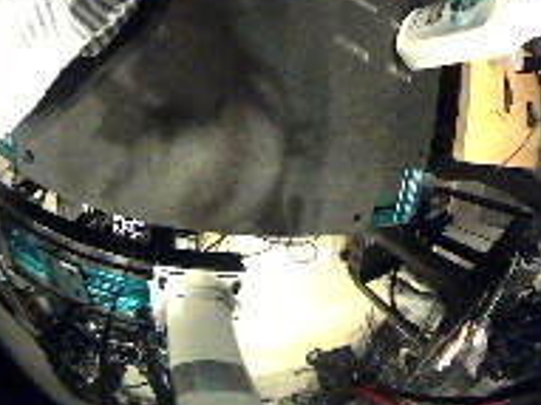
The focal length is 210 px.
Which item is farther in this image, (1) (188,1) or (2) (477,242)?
(2) (477,242)

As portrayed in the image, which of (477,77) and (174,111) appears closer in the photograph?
(174,111)

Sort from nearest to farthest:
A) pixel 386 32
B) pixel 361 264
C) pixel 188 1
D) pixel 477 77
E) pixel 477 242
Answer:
pixel 188 1 → pixel 386 32 → pixel 477 77 → pixel 361 264 → pixel 477 242

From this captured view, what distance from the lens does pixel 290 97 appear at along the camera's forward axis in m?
0.185

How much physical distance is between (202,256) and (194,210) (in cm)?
17.7

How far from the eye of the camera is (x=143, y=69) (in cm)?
14.7

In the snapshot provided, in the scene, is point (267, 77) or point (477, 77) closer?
point (267, 77)

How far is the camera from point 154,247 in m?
0.346

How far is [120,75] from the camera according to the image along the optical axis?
0.144 metres

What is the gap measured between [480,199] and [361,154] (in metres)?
1.467

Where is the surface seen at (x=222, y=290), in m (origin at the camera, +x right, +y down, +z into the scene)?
(-0.076, 0.140, 0.347)

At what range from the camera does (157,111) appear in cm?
16.5

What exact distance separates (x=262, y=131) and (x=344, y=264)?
1.553 meters

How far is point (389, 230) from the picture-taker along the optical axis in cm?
93.9

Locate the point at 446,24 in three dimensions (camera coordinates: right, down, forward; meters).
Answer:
(0.174, -0.159, 0.110)

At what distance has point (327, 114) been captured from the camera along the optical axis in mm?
200

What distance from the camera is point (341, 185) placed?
238mm

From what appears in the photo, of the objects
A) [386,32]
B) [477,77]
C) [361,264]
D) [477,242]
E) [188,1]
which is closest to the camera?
[188,1]

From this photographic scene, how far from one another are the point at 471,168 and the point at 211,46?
2.696 ft

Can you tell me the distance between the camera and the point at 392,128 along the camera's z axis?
228 millimetres

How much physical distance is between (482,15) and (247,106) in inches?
9.44

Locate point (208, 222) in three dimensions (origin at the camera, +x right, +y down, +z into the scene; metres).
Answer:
(-0.059, 0.021, 0.215)

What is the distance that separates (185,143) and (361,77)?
0.195 meters
